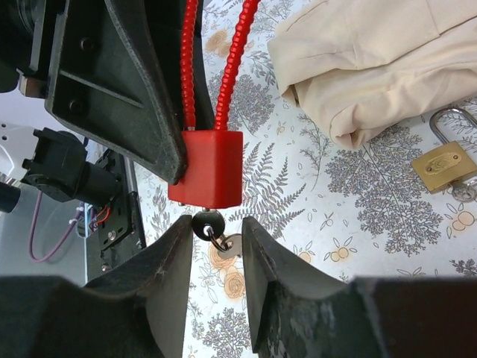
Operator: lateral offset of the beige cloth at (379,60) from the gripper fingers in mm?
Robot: right: 147 mm
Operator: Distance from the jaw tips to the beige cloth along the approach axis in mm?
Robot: about 192 mm
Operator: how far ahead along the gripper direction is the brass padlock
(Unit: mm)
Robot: about 92 mm
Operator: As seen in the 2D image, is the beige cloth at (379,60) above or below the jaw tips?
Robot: above
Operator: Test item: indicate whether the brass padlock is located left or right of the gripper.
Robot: right
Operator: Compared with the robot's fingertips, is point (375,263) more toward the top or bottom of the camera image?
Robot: bottom
